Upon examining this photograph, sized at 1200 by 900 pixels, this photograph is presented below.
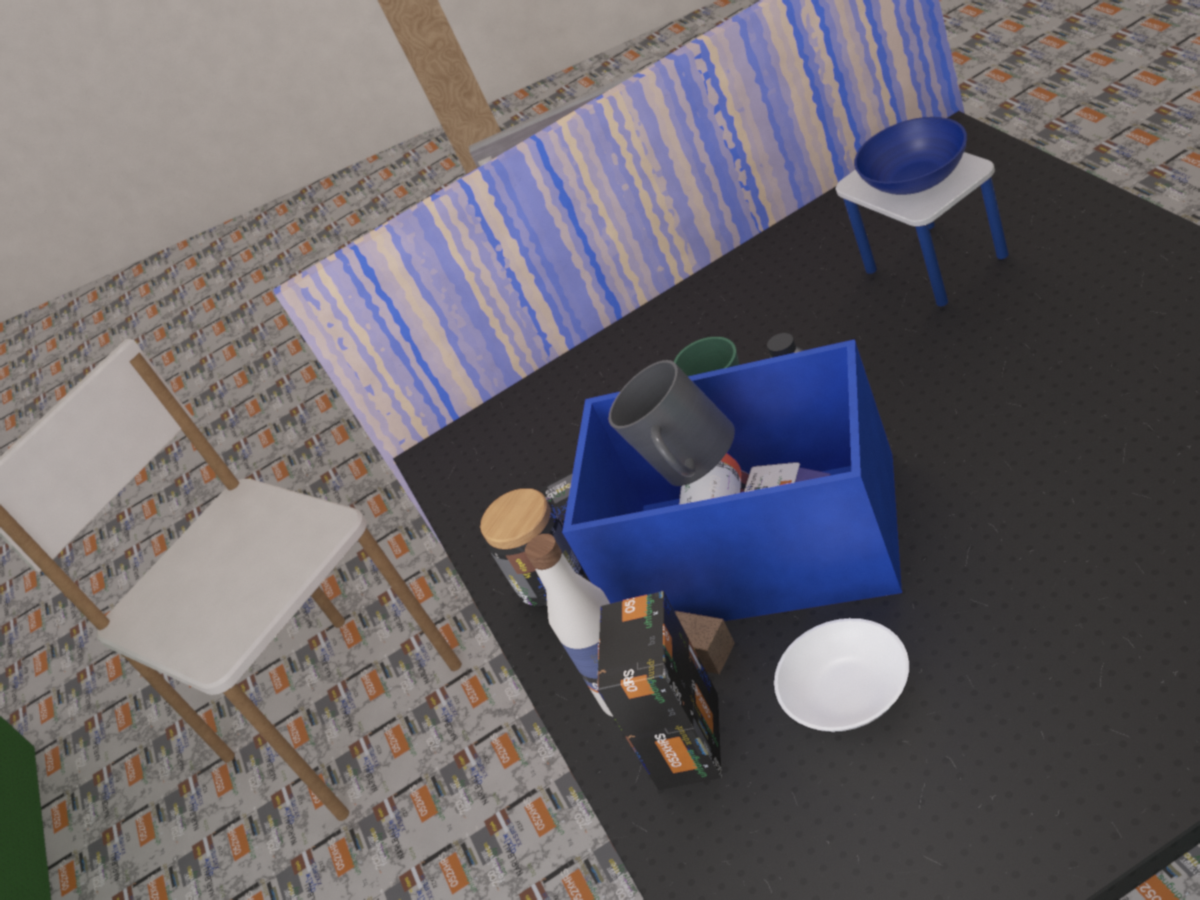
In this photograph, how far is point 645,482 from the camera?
156.2cm

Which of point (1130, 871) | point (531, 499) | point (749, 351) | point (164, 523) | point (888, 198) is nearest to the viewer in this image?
point (1130, 871)

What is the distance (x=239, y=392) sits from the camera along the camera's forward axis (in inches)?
158.19

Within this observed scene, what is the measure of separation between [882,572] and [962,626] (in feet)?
0.30

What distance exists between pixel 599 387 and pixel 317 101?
3.29m

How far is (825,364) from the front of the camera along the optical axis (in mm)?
1413

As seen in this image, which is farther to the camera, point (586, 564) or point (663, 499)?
point (663, 499)

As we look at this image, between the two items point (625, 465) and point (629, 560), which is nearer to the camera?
point (629, 560)

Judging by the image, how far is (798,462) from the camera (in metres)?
1.51

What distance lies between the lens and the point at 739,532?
132.3 centimetres

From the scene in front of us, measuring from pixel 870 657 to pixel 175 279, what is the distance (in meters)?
3.94

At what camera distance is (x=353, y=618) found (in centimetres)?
309.4

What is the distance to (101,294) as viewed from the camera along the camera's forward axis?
192.33 inches

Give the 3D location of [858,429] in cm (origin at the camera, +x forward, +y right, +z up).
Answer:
(129.9, 24.7, 2.0)

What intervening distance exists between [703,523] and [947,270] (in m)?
0.58

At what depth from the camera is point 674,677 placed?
47.61 inches

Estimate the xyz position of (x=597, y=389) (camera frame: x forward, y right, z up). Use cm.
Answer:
(179.0, -0.3, 8.0)

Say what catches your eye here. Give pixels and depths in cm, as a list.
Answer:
- bowl [841,674]: 130.9 cm
- mug [674,425]: 136.1 cm
